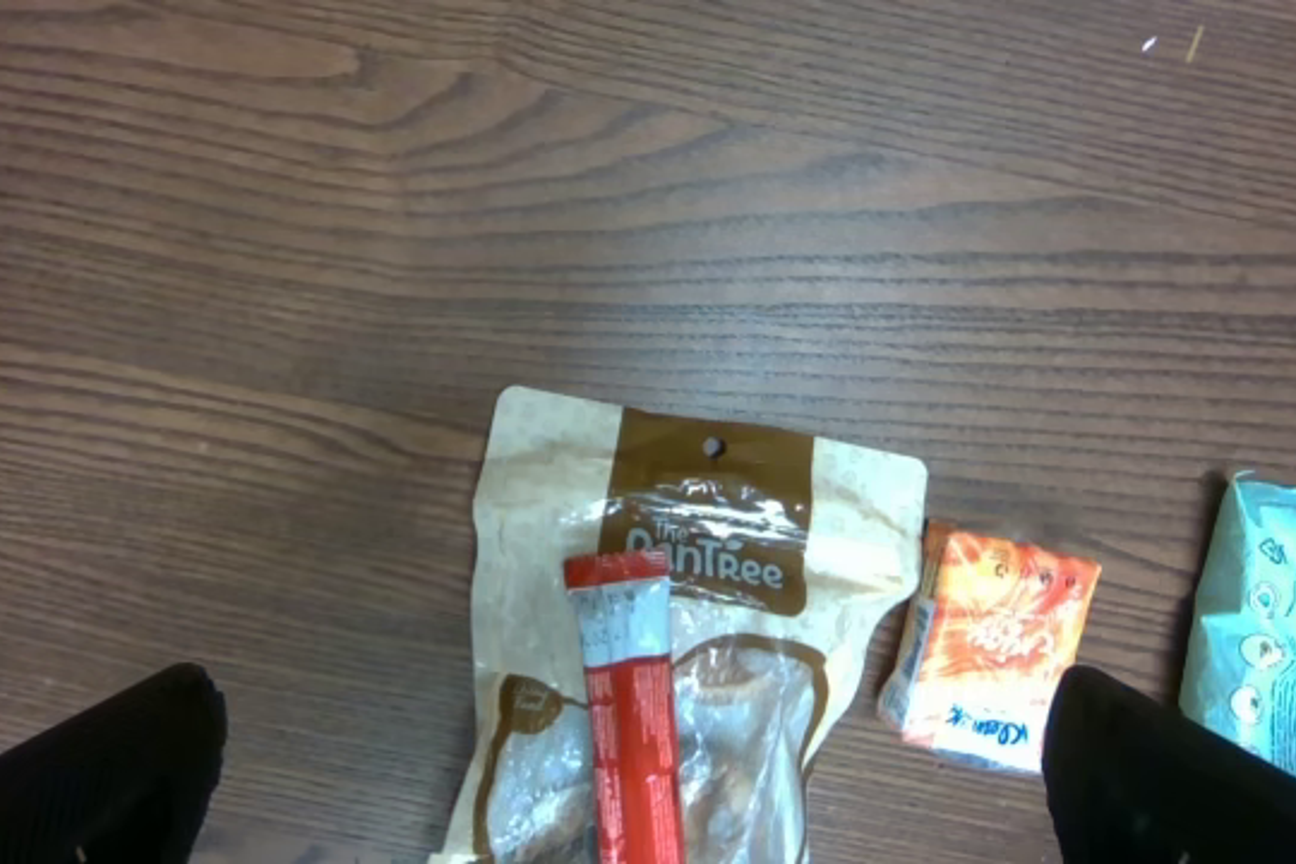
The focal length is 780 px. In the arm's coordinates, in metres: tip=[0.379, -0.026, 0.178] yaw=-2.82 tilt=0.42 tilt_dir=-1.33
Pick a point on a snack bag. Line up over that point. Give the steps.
Snack bag: at (1002, 601)
Spot straight below the gripper: (602, 519)
Error right in the picture ≈ 0.132 m
Error up in the picture ≈ -0.025 m
Picture right, in the arm's axes = (cos(yaw), sin(yaw)) = (cos(-2.82), sin(-2.82)) = (-0.949, -0.316)
Picture up, in the arm's axes = (-sin(yaw), cos(yaw)) = (0.316, -0.949)
Move = error right × picture right + error up × picture up = 0.132 × (-0.949, -0.316) + (-0.025) × (0.316, -0.949) = (-0.133, -0.018) m
Target = tip + move = (0.379, -0.026) + (-0.133, -0.018) = (0.246, -0.044) m
Distance to move = √((-0.133)² + (-0.018)²) = 0.134 m
Lined up before the move (within 0.02 m)? 0.134 ≥ 0.02, so no
